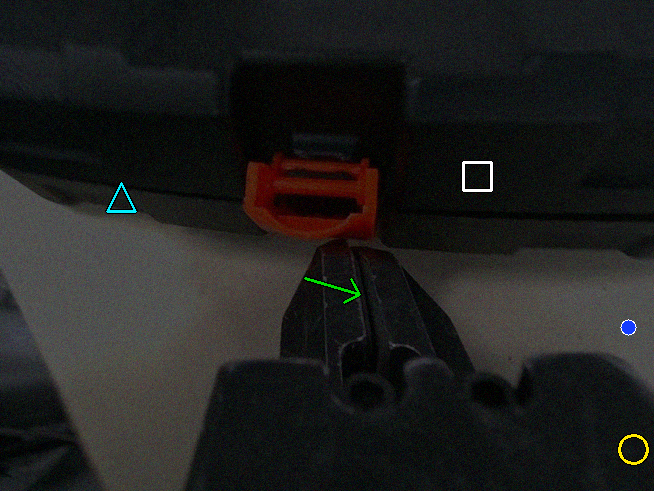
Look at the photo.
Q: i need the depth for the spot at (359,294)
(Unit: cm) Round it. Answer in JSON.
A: {"result_cm": 7}
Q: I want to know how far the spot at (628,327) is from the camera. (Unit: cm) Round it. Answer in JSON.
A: {"result_cm": 10}
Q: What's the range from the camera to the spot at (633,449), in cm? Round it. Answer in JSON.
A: {"result_cm": 4}
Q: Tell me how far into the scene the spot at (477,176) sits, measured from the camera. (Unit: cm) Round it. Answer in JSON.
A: {"result_cm": 8}
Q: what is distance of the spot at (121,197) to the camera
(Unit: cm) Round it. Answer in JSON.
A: {"result_cm": 11}
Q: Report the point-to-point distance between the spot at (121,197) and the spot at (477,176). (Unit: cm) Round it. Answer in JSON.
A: {"result_cm": 9}
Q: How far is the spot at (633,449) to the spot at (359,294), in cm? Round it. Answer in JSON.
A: {"result_cm": 4}
